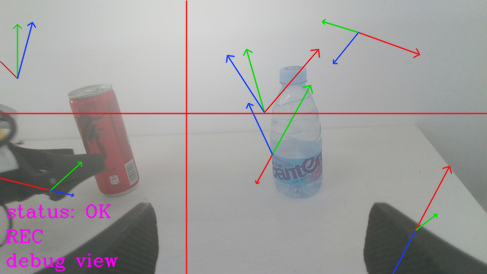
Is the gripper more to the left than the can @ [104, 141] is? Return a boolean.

False

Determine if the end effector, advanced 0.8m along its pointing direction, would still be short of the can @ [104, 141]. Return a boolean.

False

